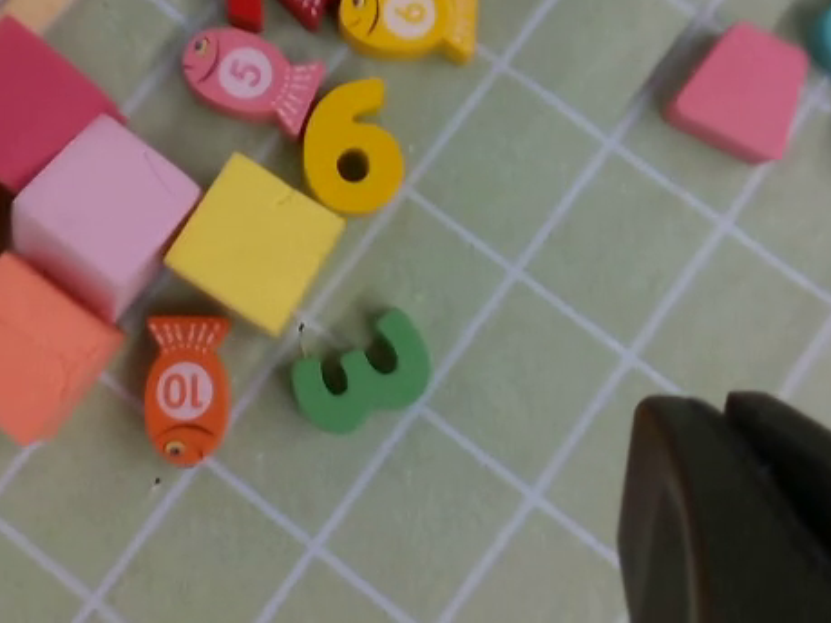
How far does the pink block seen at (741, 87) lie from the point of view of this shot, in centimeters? 32.0 centimeters.
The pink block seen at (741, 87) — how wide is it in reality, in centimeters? 3.0 centimeters.
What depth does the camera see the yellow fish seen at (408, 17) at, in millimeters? 319 millimeters.
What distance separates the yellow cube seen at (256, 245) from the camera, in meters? 0.286 meters.
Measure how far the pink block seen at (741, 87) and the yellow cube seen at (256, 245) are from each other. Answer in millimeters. 149 millimeters.
